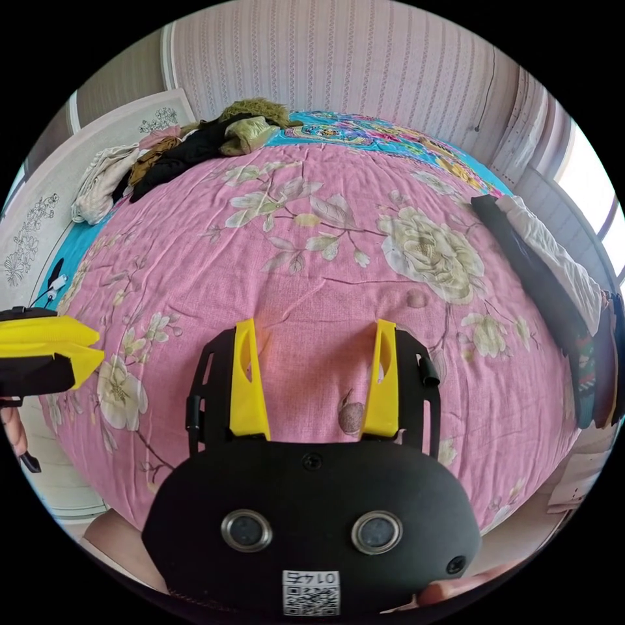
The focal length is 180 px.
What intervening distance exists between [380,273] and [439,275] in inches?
2.86

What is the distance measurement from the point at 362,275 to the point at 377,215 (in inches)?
4.33

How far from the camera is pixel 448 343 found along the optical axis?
13.9cm

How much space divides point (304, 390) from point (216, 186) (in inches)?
13.37

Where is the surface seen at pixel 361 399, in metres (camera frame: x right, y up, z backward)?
(0.035, -0.057, -0.123)

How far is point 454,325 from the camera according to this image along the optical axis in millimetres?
147

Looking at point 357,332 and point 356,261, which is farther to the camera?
point 356,261

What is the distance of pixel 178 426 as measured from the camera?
10.5 centimetres

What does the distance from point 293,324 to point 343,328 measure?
0.135 feet

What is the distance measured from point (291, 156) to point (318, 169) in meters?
0.097

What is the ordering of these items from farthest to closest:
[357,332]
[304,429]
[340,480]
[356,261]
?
[356,261], [357,332], [304,429], [340,480]

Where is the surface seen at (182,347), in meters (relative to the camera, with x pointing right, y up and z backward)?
(-0.110, -0.022, -0.130)

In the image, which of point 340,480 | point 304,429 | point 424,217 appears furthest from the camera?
point 424,217

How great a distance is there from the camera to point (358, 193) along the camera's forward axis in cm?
23.3

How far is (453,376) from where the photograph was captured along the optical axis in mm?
126

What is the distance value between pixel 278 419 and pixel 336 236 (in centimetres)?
19.3

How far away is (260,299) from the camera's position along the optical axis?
15.7cm

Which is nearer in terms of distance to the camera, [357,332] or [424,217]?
[357,332]

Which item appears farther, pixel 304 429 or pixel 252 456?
pixel 304 429

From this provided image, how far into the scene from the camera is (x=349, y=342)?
142 millimetres

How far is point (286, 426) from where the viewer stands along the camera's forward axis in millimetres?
115

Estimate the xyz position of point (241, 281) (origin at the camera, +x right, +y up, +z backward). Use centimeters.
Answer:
(-6.9, 3.8, -16.5)

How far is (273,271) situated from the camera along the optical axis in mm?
170
